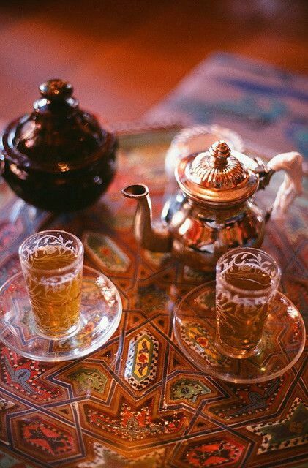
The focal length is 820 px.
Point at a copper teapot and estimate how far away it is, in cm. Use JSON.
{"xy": [213, 205], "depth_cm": 73.9}
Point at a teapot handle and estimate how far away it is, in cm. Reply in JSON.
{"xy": [287, 183], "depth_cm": 79.6}
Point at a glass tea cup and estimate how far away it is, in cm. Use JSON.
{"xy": [243, 299], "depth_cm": 68.3}
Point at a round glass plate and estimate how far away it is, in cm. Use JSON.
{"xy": [241, 369], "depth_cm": 71.4}
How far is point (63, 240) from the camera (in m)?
0.736
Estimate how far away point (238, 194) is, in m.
0.737
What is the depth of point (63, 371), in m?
0.715
